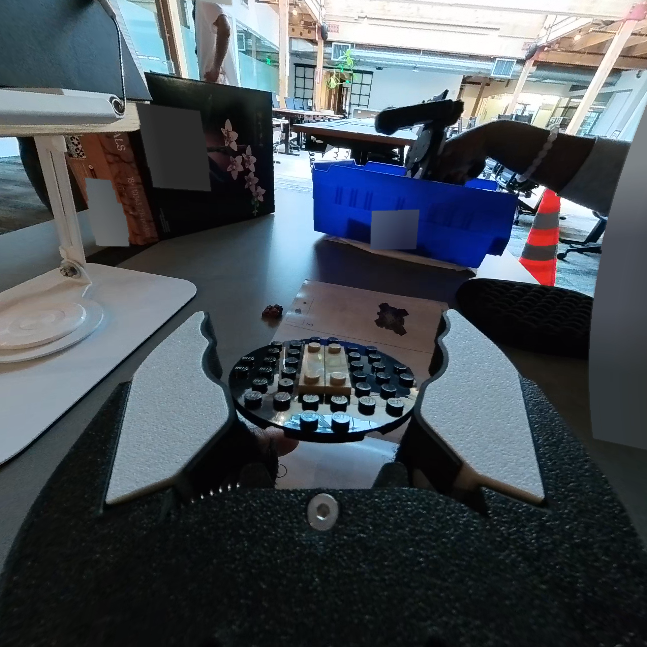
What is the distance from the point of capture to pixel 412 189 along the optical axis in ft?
1.207

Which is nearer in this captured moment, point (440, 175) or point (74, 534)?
point (74, 534)

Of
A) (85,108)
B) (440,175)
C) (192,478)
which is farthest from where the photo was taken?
(440,175)

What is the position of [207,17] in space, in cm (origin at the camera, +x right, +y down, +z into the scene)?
(-70.0, -185.1, 164.1)

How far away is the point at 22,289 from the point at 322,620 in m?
0.388

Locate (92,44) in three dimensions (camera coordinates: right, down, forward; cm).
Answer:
(-17.4, -20.9, 20.4)

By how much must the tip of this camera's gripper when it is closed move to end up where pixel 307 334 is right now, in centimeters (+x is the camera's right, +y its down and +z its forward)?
(-1.6, 1.9, 11.9)

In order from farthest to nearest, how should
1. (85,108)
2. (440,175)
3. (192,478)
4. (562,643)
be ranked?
(440,175) > (85,108) > (192,478) > (562,643)

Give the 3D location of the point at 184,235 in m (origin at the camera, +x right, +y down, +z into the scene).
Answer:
(-0.219, -0.139, 0.429)

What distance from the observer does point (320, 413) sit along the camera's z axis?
0.338 ft

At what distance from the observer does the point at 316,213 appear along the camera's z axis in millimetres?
443

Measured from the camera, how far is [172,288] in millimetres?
301

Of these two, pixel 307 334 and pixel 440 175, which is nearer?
pixel 307 334

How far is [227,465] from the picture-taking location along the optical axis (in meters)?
0.073

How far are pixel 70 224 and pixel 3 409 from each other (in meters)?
0.168

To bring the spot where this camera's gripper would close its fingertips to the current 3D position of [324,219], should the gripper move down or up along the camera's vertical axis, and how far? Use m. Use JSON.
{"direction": "up", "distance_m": 0.162}

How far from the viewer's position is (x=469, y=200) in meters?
0.351

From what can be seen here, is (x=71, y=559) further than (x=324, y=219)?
No

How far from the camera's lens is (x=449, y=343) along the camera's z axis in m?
0.097

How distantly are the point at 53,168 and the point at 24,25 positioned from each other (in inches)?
3.45

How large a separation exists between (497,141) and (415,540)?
1.780 ft

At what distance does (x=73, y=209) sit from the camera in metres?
0.241

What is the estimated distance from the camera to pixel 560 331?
0.893 feet

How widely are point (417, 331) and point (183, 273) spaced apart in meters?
0.285

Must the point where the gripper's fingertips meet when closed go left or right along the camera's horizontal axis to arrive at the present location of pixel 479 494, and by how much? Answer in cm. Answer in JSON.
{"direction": "right", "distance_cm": 3.2}

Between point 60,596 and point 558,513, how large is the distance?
88mm

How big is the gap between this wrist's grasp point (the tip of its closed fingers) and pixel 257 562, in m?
0.111
